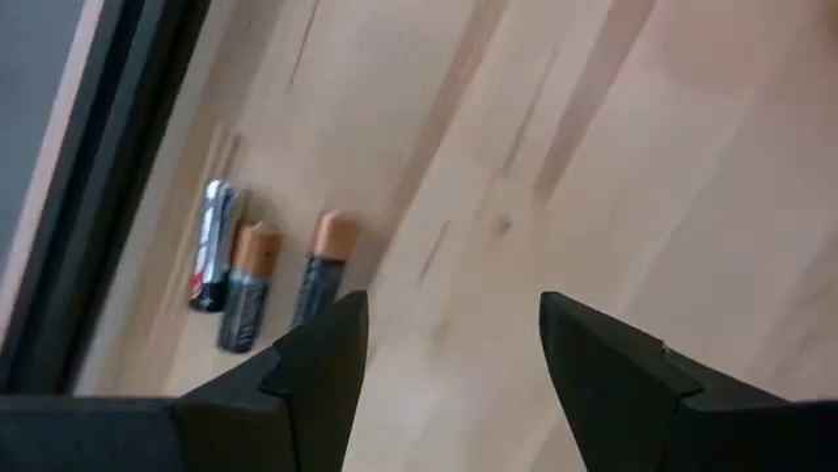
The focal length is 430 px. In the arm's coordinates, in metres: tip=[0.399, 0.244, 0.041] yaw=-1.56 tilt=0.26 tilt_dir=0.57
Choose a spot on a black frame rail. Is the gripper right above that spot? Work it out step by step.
Black frame rail: at (79, 197)
Where the gripper would land: (467, 277)
Offset right in the image ~ -0.138 m
Offset up in the image ~ 0.029 m
Image right, in the arm's axes = (cos(yaw), sin(yaw)) = (cos(-1.56), sin(-1.56)) = (0.011, -1.000)
Image up, in the arm's axes = (-sin(yaw), cos(yaw)) = (1.000, 0.011)
Move = offset right * image right + offset up * image up = -0.138 * (0.011, -1.000) + 0.029 * (1.000, 0.011) = (0.027, 0.138) m
Goal = tip + move = (0.399, 0.244) + (0.027, 0.138) = (0.426, 0.382) m
Distance to move = sqrt(0.027**2 + 0.138**2) = 0.141 m
Lined up (within 0.02 m)? 0.141 >= 0.02, so no
